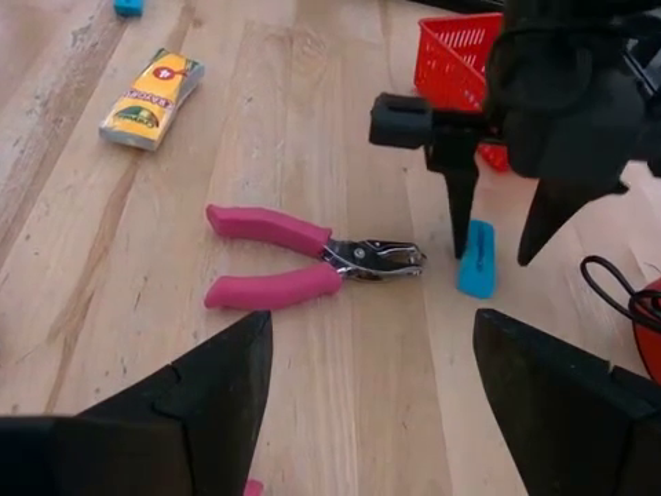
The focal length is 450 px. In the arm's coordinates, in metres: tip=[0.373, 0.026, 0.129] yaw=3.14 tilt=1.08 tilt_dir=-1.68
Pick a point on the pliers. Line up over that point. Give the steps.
Pliers: pixel (362, 261)
Spot straight below the gripper: (299, 468)
Gap right in the image ≈ 0.030 m
Gap up in the image ≈ 0.111 m
Image right, in the arm's axes = (cos(yaw), sin(yaw)) = (cos(3.14), sin(3.14)) = (-1.000, 0.002)
Image up, in the arm's axes = (-sin(yaw), cos(yaw)) = (-0.002, -1.000)
Move = gap right * image right + gap up * image up = 0.030 * (-1.000, 0.002) + 0.111 * (-0.002, -1.000) = (-0.030, -0.111) m
New position = tip + move = (0.373, 0.026) + (-0.030, -0.111) = (0.343, -0.085) m
Distance to move = sqrt((-0.030)^2 + (-0.111)^2) = 0.115 m
Lined up before moving (within 0.02 m)? 0.115 >= 0.02, so no
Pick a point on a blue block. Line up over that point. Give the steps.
Blue block: pixel (475, 276)
Spot straight below the gripper: (299, 468)
Gap right in the image ≈ 0.108 m
Gap up in the image ≈ 0.119 m
Image right, in the arm's axes = (cos(yaw), sin(yaw)) = (cos(3.14), sin(3.14)) = (-1.000, 0.002)
Image up, in the arm's axes = (-sin(yaw), cos(yaw)) = (-0.002, -1.000)
Move = gap right * image right + gap up * image up = 0.108 * (-1.000, 0.002) + 0.119 * (-0.002, -1.000) = (-0.108, -0.119) m
New position = tip + move = (0.373, 0.026) + (-0.108, -0.119) = (0.265, -0.093) m
Distance to move = sqrt((-0.108)^2 + (-0.119)^2) = 0.161 m
Lined up before moving (within 0.02 m)? 0.161 >= 0.02, so no
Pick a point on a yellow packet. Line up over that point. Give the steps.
Yellow packet: pixel (139, 119)
Spot straight below the gripper: (299, 468)
Gap right in the image ≈ -0.117 m
Gap up in the image ≈ 0.194 m
Image right, in the arm's axes = (cos(yaw), sin(yaw)) = (cos(3.14), sin(3.14)) = (-1.000, 0.002)
Image up, in the arm's axes = (-sin(yaw), cos(yaw)) = (-0.002, -1.000)
Move = gap right * image right + gap up * image up = -0.117 * (-1.000, 0.002) + 0.194 * (-0.002, -1.000) = (0.117, -0.194) m
New position = tip + move = (0.373, 0.026) + (0.117, -0.194) = (0.490, -0.168) m
Distance to move = sqrt(0.117^2 + (-0.194)^2) = 0.227 m
Lined up before moving (within 0.02 m)? 0.227 >= 0.02, so no
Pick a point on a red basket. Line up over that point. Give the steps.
Red basket: pixel (457, 36)
Spot straight below the gripper: (299, 468)
Gap right in the image ≈ 0.123 m
Gap up in the image ≈ 0.364 m
Image right, in the arm's axes = (cos(yaw), sin(yaw)) = (cos(3.14), sin(3.14)) = (-1.000, 0.002)
Image up, in the arm's axes = (-sin(yaw), cos(yaw)) = (-0.002, -1.000)
Move = gap right * image right + gap up * image up = 0.123 * (-1.000, 0.002) + 0.364 * (-0.002, -1.000) = (-0.124, -0.364) m
New position = tip + move = (0.373, 0.026) + (-0.124, -0.364) = (0.249, -0.338) m
Distance to move = sqrt((-0.124)^2 + (-0.364)^2) = 0.385 m
Lined up before moving (within 0.02 m)? 0.385 >= 0.02, so no
